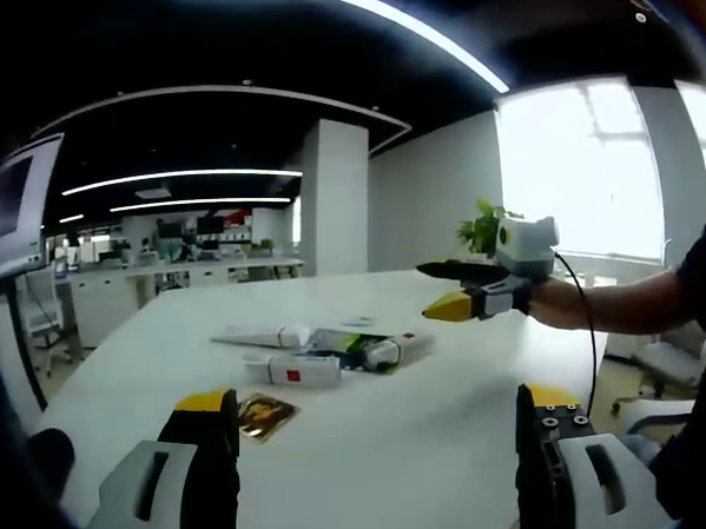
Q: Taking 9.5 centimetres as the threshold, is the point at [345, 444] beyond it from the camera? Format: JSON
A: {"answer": true}
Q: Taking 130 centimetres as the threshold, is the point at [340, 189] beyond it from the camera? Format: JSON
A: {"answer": true}
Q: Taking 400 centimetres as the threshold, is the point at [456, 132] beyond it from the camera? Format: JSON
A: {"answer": false}
